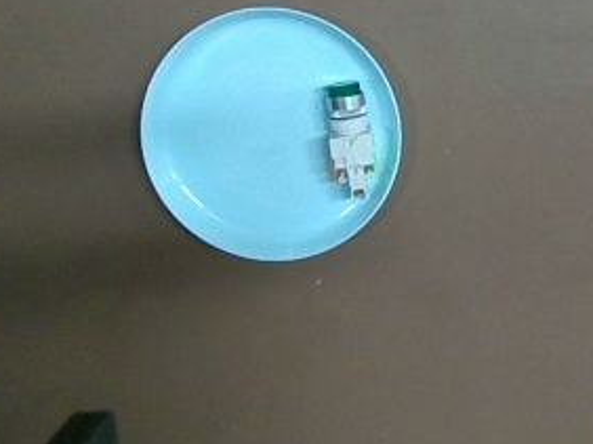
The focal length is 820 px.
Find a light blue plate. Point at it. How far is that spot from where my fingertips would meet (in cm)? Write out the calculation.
Where the fingertips would meet: pixel (363, 427), depth ≈ 16.4 cm
Light blue plate: pixel (232, 108), depth ≈ 58.8 cm
Ahead = object depth - fingertip depth = 58.8 - 16.4 = 42.4 cm
Right of the fingertips ≈ -12.1 cm
Down from the fingertips ≈ -7.0 cm
Straight-line distance = sqrt(ahead^2 + right^2 + down^2) = sqrt(42.4^2 + (-12.1)^2 + (-7.0)^2) = 44.6 cm
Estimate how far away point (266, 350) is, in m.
0.63
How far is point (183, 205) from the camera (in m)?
0.59
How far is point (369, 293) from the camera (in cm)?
62.2
